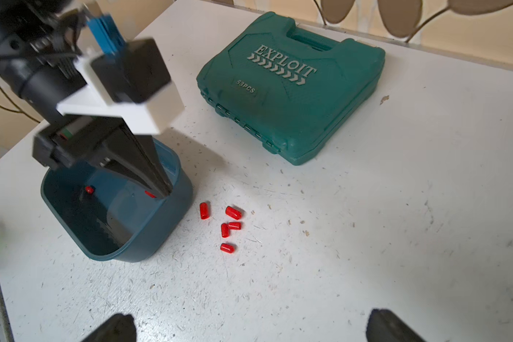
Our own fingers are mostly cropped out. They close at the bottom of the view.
The green EXPLOIT case seen at 289,80, left or right of the fingertips, and how much (centimeters)? 6.1 right
Report fingertip-to-dark teal storage box seen at 117,223 range. [centimeters] Just the number. 36.4
Robot, how far forward along the approach axis is the green EXPLOIT case seen at 289,80 from your fingertips (centimeters)? Just the number. 31.7
